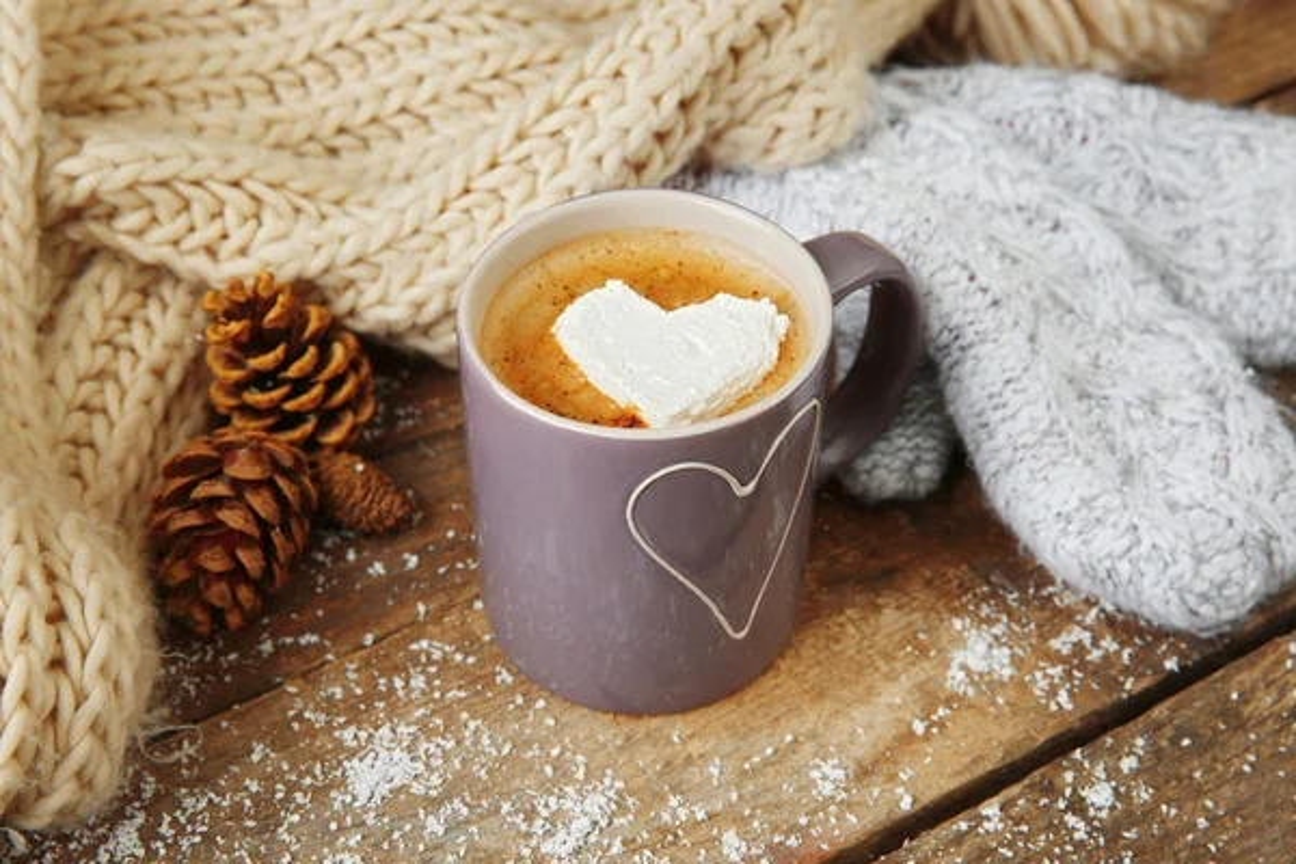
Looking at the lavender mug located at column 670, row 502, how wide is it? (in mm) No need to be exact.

123

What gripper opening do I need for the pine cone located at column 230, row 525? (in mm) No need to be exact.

38

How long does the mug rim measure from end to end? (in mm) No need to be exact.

83

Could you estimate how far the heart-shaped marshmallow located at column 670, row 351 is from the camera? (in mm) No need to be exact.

494

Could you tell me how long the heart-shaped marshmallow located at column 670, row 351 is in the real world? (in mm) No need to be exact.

50

